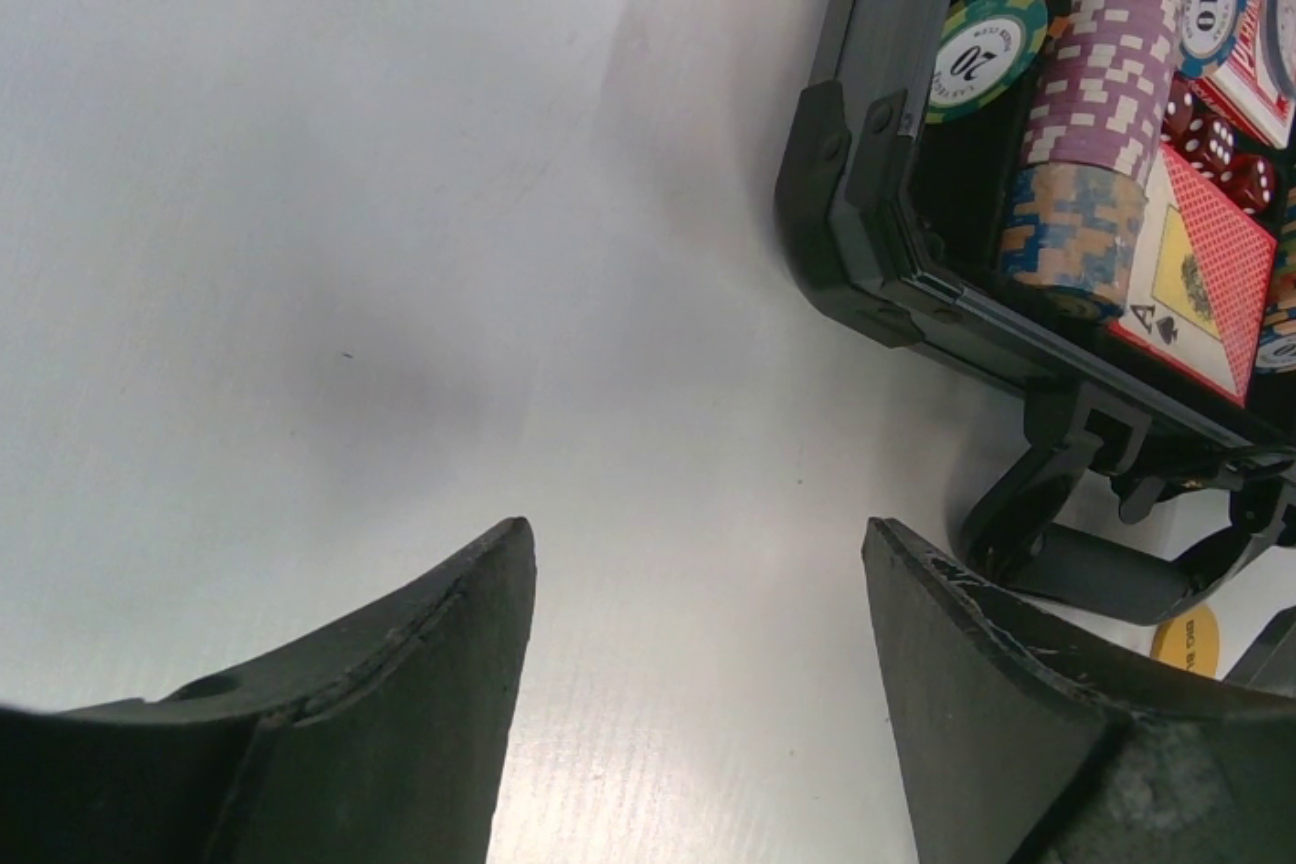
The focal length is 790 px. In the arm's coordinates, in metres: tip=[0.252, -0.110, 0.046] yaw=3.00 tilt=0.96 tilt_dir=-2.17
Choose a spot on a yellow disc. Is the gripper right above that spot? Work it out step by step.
Yellow disc: pixel (1179, 643)
Spot straight below the gripper: (609, 508)
Gap right in the picture: about 0.250 m
Gap up in the picture: about -0.075 m
Picture right, in the arm's axes = (cos(yaw), sin(yaw)) = (cos(3.00), sin(3.00)) = (-0.990, 0.141)
Picture up, in the arm's axes = (-sin(yaw), cos(yaw)) = (-0.141, -0.990)
Move = gap right * picture right + gap up * picture up = 0.250 * (-0.990, 0.141) + (-0.075) * (-0.141, -0.990) = (-0.237, 0.109) m
New position = tip + move = (0.252, -0.110) + (-0.237, 0.109) = (0.015, -0.001) m
Distance to move = sqrt((-0.237)^2 + 0.109^2) = 0.261 m
Lined up (within 0.02 m)? 0.261 >= 0.02, so no
